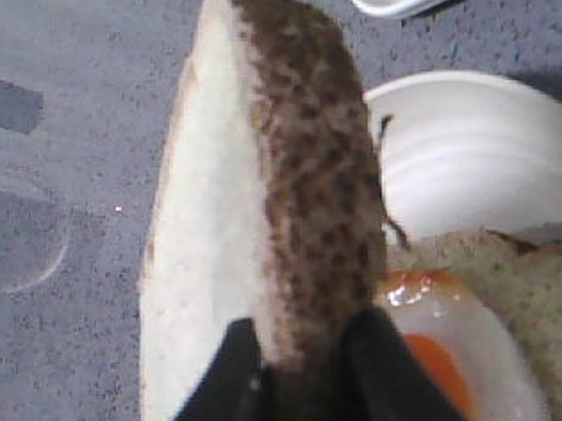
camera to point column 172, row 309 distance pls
about 5.8 inches
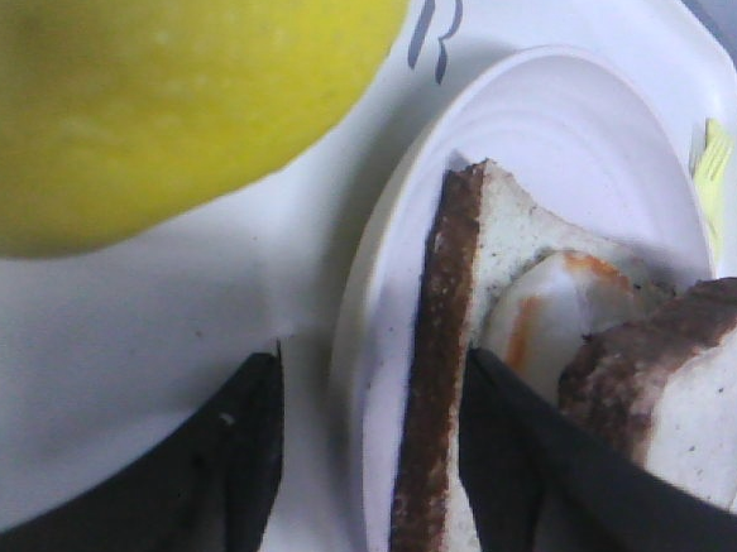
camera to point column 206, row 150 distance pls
about 2.9 inches
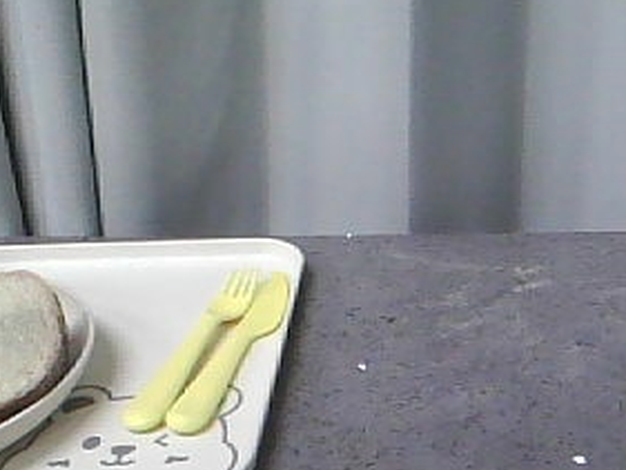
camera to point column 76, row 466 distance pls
about 20.8 inches
